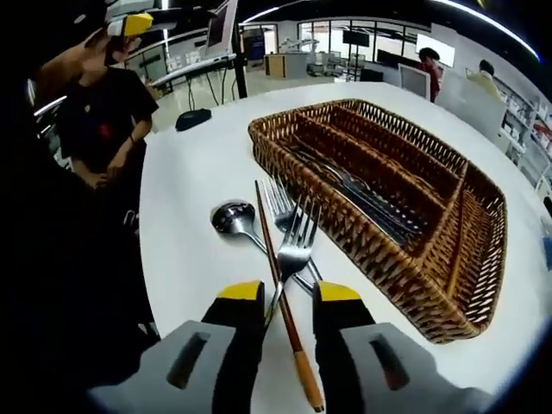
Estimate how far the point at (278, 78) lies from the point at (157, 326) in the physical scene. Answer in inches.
That's roughly 216.2 in.
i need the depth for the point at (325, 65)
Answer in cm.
Its depth is about 431.5 cm.
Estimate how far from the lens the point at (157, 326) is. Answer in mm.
It's roughly 103 mm from the lens.
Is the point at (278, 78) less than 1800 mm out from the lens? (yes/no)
no
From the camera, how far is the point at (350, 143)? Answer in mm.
202 mm.
